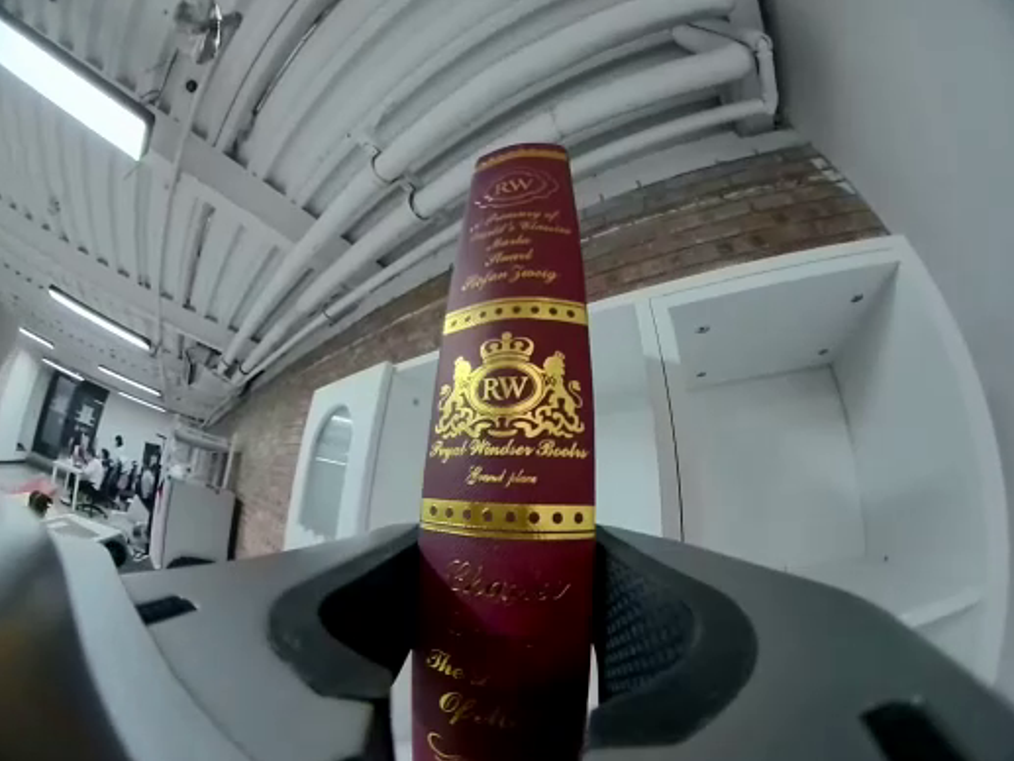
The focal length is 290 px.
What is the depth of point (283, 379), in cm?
195.9
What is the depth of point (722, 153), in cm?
63.9
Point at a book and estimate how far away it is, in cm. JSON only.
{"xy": [507, 485], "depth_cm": 7.3}
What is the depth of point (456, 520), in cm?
7.4
